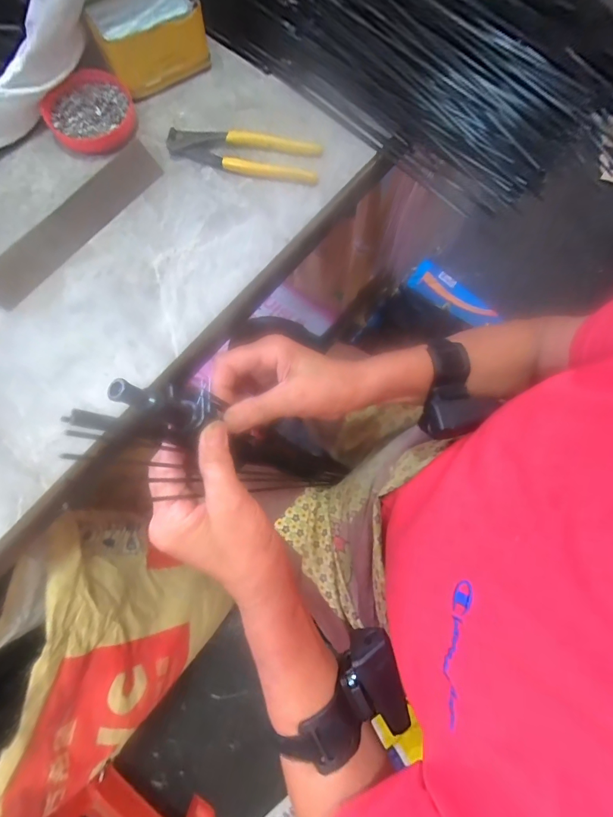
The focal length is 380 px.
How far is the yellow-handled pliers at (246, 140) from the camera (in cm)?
42.0
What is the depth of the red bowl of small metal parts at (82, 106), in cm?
42.7
